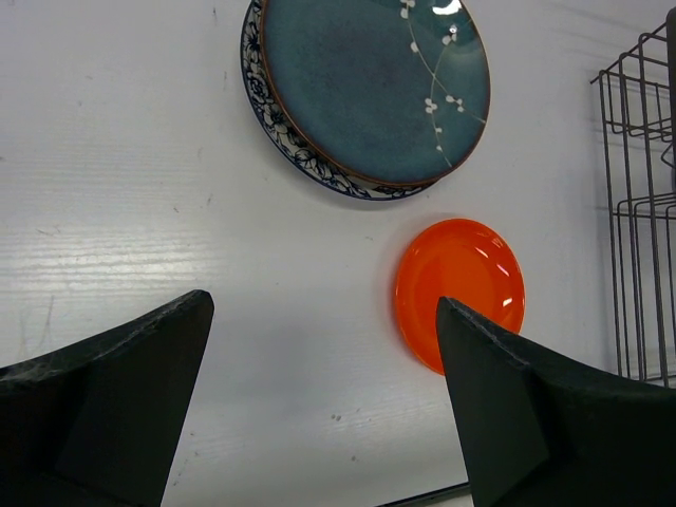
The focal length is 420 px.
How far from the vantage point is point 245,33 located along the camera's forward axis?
0.31 metres

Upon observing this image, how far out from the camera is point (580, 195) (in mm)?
479

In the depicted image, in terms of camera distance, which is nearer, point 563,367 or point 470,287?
point 563,367

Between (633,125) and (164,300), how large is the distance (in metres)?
0.58

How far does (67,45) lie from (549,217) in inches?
18.75

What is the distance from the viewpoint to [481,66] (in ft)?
1.25

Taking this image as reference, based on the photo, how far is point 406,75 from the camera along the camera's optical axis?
37.0 centimetres

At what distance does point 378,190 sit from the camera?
0.34m

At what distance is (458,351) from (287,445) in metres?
0.26

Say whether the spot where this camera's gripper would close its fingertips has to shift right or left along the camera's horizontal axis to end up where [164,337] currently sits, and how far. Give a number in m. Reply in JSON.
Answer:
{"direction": "left", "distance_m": 0.041}

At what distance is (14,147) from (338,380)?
0.30m

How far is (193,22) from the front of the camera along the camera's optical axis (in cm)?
33.8

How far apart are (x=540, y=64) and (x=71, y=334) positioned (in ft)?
1.76

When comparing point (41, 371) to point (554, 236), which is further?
point (554, 236)

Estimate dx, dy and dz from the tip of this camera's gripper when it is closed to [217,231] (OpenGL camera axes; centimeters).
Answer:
(-9.0, 3.7, -18.1)

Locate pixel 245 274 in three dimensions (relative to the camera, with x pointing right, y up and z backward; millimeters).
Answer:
(-75, -14, -337)

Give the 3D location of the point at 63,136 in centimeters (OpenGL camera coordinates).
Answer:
(-19.9, 8.7, -29.8)

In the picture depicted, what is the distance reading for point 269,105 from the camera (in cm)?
31.7

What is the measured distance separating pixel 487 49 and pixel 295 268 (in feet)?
1.06

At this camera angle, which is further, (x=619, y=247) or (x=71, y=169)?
(x=619, y=247)

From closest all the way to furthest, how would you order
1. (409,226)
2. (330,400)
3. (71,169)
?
(71,169), (330,400), (409,226)

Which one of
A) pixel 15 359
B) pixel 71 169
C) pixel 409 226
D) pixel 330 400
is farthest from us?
pixel 409 226

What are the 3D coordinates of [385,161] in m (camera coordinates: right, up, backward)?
(0.038, 0.079, -0.340)

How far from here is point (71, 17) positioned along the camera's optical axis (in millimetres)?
306

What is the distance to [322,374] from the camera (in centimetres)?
35.3

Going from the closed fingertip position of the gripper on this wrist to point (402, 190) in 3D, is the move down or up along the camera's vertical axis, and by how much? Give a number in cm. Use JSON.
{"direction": "up", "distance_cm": 7.3}

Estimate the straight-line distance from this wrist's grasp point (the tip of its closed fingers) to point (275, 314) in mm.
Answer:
201
